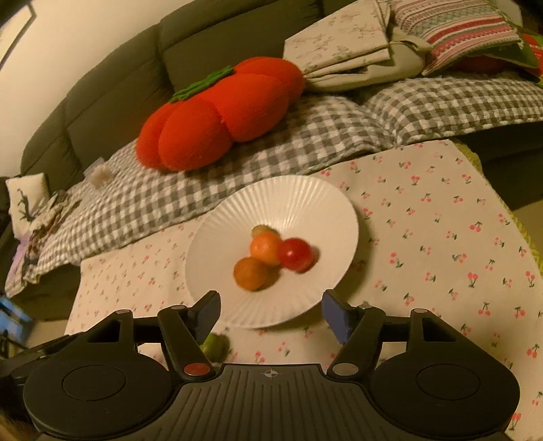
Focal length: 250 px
**Ranking the objects by how close they appear to the image's bottom edge, closest first, does the tomato at (296, 254) rank above the green fruit at (214, 346)?**
no

**If I drag the green fruit at (214, 346) straight toward the tomato at (296, 254), which way does it move in the image, left or right?**
right

**If the picture were mirrored horizontally, on which side of the green fruit at (214, 346) would the tomato at (296, 254) show up, right or left?**
left

**If you covered the half of the photo that does show the part of the cloth at (441, 221), which half would stay visible, right or left?**
left

